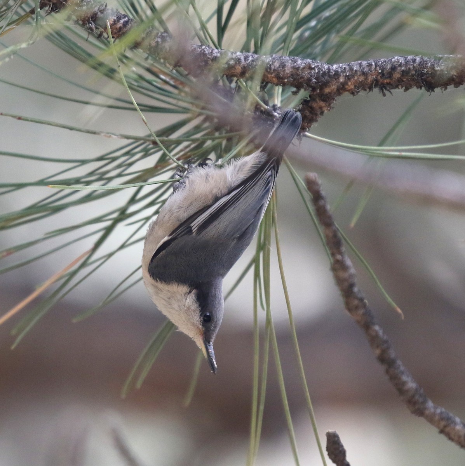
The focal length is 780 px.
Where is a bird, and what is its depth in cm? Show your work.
Pixel: (209, 233)
Edge pixels: (168, 317), (287, 109)
Size in the image = sqrt((287 - 168)**2 + (317 - 109)**2) = 240 px
True size ~ 8.7 cm
Distance = focal length * true size / size in the image = 780 * 8.7 / 240 = 28.3 cm
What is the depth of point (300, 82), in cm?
21.3
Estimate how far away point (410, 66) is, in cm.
20.7
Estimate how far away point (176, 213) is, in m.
0.279
